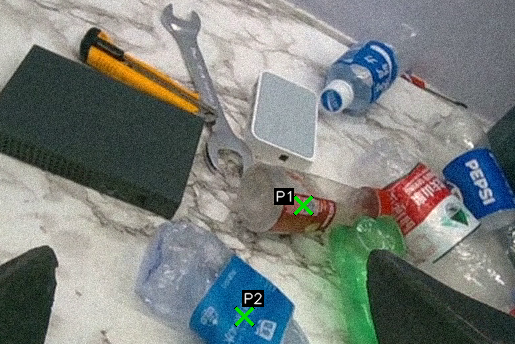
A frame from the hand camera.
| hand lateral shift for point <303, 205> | Right 6.2cm |
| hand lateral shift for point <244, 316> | Right 1.3cm |
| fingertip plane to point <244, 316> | 8.7cm |
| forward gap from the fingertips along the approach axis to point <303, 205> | 18.1cm |
